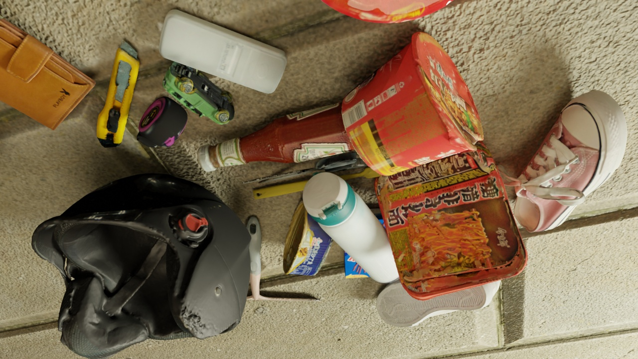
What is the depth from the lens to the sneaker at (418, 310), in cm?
82.0
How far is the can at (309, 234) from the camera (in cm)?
70.1
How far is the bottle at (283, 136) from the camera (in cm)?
57.0
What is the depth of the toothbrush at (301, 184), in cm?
65.2
